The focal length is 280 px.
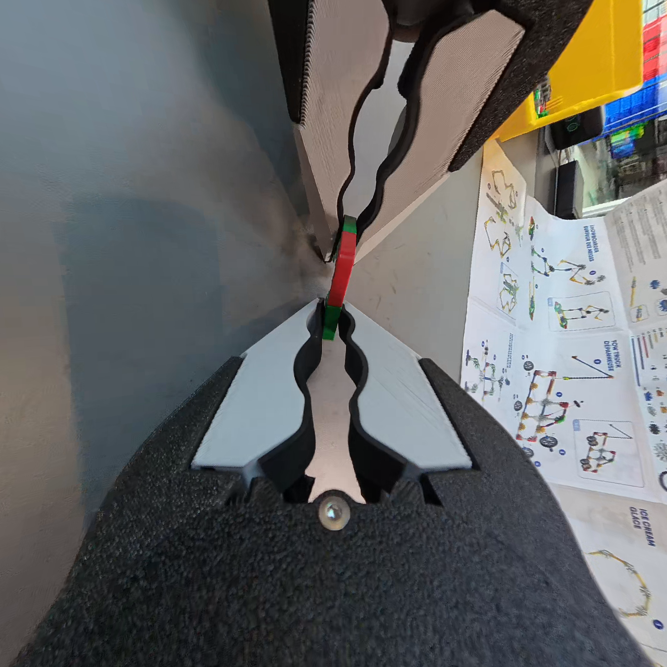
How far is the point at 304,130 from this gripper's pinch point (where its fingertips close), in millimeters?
79

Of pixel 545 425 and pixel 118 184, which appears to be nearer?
pixel 118 184

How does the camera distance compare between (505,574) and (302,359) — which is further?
(302,359)

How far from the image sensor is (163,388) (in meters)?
0.11

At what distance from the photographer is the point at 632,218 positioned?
37.2 centimetres

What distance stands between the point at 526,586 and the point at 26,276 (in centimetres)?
14.0

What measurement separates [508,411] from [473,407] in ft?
1.10

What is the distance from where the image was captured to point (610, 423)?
317mm

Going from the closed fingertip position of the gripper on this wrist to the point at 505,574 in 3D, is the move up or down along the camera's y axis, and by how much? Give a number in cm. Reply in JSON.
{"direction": "down", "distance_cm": 5.3}

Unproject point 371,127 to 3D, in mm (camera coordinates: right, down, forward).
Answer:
(25, -134, 182)

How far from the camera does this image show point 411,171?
111mm

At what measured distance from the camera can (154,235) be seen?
4.13 inches

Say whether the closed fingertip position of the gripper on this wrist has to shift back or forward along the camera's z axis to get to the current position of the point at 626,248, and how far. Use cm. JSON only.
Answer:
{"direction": "forward", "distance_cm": 21.6}

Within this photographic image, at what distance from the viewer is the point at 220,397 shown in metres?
0.08

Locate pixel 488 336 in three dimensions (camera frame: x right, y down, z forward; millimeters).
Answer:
(171, 4, 308)

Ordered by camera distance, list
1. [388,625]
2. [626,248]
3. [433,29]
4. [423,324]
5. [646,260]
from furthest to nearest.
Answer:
[626,248] → [646,260] → [423,324] → [433,29] → [388,625]

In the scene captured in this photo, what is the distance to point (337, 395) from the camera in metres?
0.17

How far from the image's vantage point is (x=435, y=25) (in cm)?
9.0

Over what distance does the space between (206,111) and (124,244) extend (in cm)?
6.7

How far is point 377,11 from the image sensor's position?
0.08 metres

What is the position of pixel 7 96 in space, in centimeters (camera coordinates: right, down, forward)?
(-9.4, -6.9, 8.1)

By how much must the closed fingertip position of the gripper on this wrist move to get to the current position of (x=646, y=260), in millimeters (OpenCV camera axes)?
(384, -75, 191)

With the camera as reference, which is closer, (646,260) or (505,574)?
(505,574)

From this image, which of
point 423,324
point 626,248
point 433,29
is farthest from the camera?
point 626,248

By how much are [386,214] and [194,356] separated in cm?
10.2

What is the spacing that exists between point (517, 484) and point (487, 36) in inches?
4.90

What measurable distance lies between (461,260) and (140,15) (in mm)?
257
